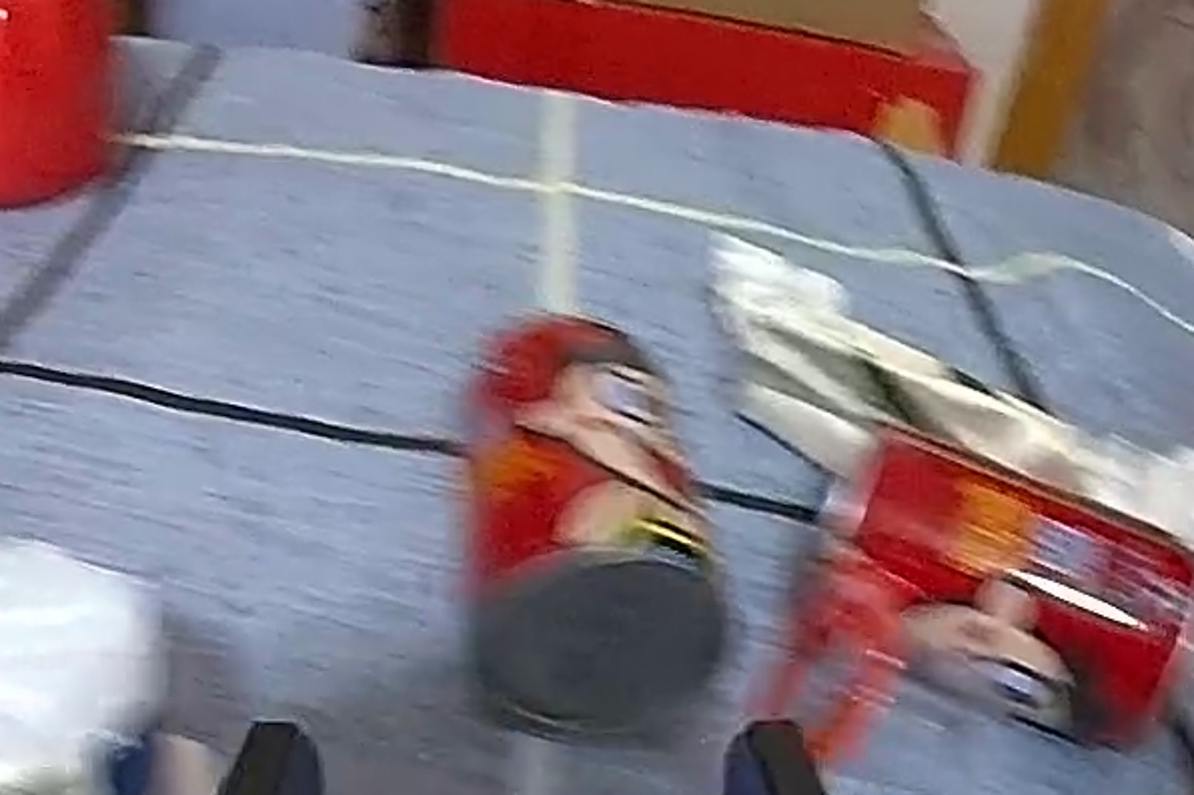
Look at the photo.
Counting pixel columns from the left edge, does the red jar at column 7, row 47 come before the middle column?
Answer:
yes
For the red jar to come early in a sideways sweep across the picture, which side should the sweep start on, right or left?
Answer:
left
